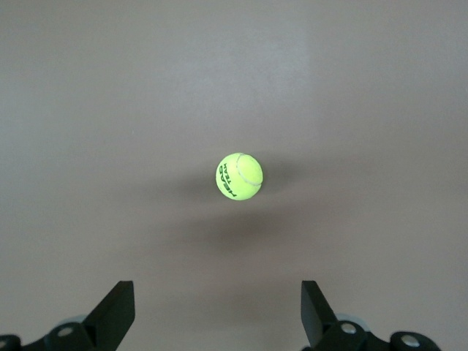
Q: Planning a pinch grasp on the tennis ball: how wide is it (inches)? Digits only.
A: 2.5
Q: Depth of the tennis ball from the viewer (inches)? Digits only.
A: 14.8
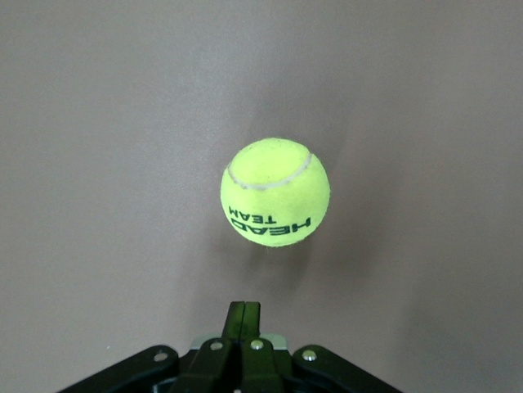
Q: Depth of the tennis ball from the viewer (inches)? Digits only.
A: 6.7
